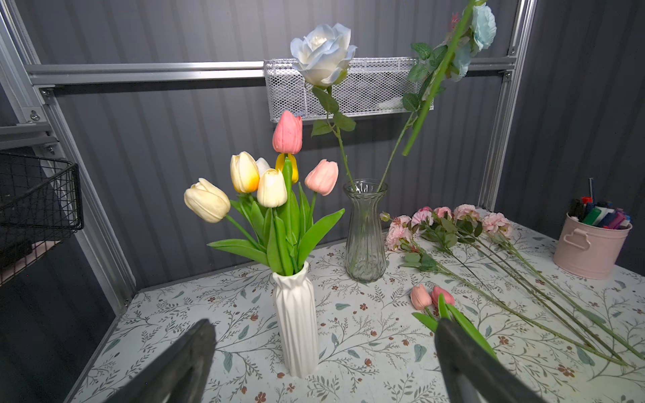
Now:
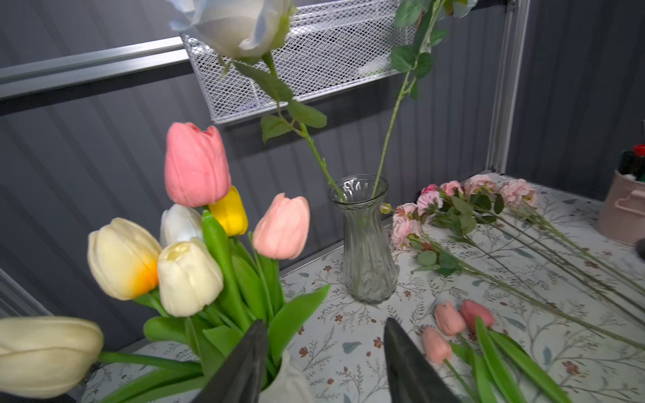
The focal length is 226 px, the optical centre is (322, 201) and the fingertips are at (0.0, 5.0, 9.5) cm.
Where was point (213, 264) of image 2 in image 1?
[284, 186]
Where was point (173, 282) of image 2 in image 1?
[269, 185]
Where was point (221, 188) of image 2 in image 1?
[298, 146]
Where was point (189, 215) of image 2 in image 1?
[270, 164]
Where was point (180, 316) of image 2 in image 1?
[266, 206]
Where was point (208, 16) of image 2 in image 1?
[313, 67]
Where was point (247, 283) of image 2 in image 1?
[293, 210]
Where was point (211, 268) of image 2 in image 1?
[284, 187]
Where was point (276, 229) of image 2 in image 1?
[320, 175]
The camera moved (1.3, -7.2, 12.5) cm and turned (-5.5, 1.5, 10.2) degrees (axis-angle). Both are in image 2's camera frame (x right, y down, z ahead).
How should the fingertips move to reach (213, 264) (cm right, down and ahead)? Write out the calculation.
Match in image 1: (284, 186)
Lens distortion: small, but non-square pixels can throw off triangulation
Depth ≈ 14.4 cm
Right of the camera ≈ -7.0 cm
Down from the camera ≈ 3.8 cm
From the fingertips = (right, down, depth) − fingertips = (-7.0, 3.8, 14.4) − (0.0, 5.0, 9.5) = (-7.0, -1.2, 4.9) cm
Would the fingertips close on that exact spot? no
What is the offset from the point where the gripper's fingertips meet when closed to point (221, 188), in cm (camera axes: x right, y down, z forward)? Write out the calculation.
Match in image 1: (298, 146)
Lens distortion: small, but non-square pixels can throw off triangulation
Depth ≈ 13.6 cm
Right of the camera = (x − centre x) × depth ÷ focal length = (221 − 322) × 13.6 ÷ 226 = -6.1 cm
Down from the camera = (y − centre y) × depth ÷ focal length = (188 − 201) × 13.6 ÷ 226 = -0.8 cm
From the fingertips = (right, down, depth) − fingertips = (-6.1, -0.8, 13.6) − (0.0, 5.0, 9.5) = (-6.1, -5.8, 4.1) cm
Would the fingertips close on that exact spot? no
